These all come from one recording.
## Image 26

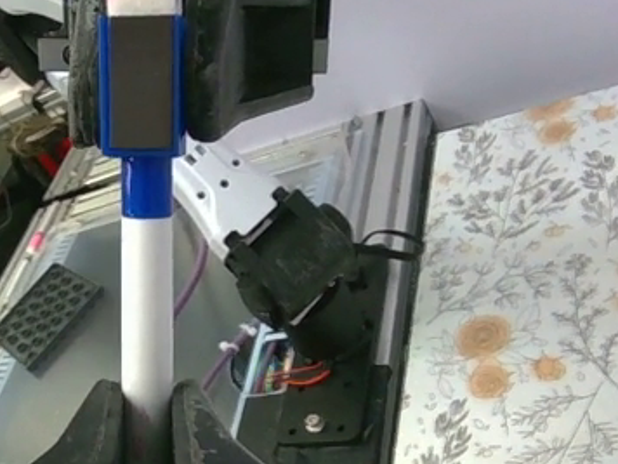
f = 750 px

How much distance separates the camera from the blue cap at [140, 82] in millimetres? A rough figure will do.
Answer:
116
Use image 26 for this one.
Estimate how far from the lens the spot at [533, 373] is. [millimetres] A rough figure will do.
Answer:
544
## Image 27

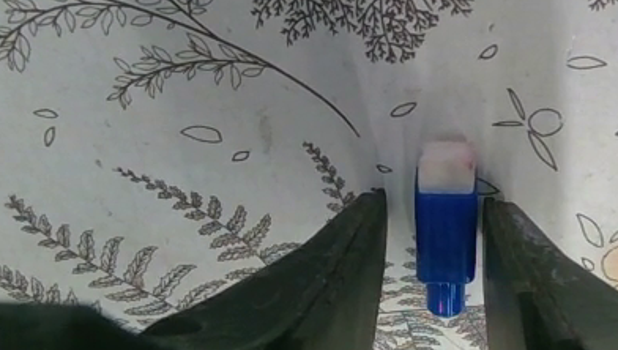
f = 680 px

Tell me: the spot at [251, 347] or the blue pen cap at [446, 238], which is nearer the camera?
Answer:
spot at [251, 347]
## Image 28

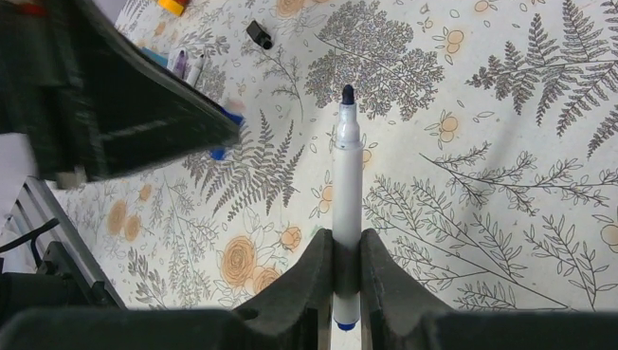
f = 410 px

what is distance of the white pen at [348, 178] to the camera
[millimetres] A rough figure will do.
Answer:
119
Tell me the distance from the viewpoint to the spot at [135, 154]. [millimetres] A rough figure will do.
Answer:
225
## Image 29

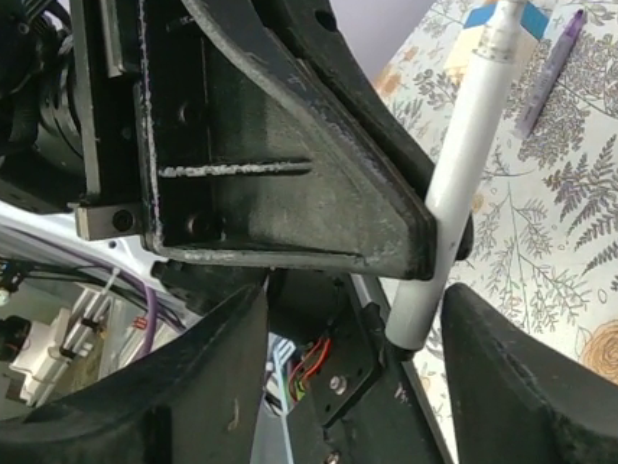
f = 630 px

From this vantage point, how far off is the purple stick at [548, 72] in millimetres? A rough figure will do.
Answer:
432
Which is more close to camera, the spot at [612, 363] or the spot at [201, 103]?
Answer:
spot at [201, 103]
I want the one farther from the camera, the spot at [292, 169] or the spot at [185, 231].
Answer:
spot at [185, 231]
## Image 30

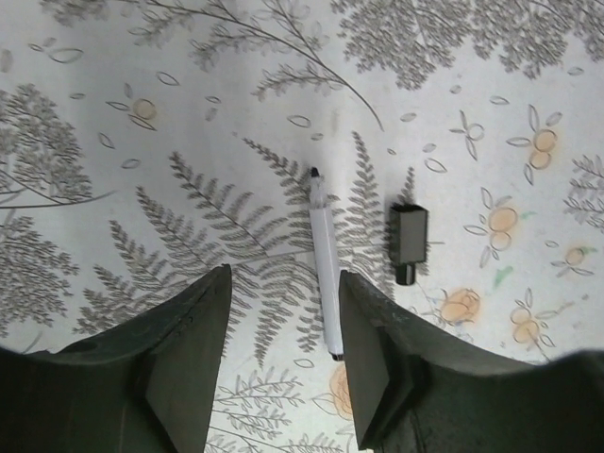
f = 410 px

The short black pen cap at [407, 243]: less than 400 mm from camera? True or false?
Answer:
true
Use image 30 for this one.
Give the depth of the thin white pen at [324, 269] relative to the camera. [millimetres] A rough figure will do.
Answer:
176
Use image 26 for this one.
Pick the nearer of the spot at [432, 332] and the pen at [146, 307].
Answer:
pen at [146, 307]
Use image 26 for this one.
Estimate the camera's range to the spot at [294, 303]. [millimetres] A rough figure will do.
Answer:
532
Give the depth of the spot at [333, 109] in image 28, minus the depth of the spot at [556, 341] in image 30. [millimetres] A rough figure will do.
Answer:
105
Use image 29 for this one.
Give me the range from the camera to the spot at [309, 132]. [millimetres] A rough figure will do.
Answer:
142
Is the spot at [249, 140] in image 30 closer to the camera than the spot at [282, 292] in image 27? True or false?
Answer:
false
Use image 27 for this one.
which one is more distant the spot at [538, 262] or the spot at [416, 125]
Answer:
spot at [416, 125]
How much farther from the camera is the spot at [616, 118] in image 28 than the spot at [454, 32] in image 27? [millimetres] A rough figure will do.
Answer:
57
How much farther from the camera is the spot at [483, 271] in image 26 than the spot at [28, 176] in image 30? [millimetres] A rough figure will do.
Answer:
478
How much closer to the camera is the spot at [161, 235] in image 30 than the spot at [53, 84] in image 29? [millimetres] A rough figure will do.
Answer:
70
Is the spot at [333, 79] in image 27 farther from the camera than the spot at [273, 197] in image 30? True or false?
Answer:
false
